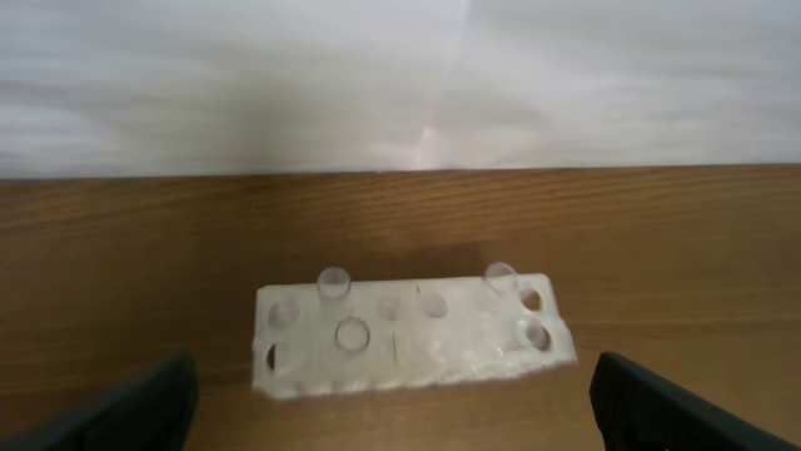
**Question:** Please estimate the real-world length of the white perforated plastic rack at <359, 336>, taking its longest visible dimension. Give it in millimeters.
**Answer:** 182 mm

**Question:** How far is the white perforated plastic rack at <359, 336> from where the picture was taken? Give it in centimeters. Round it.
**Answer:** 23 cm

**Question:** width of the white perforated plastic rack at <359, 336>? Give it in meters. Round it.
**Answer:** 0.06 m

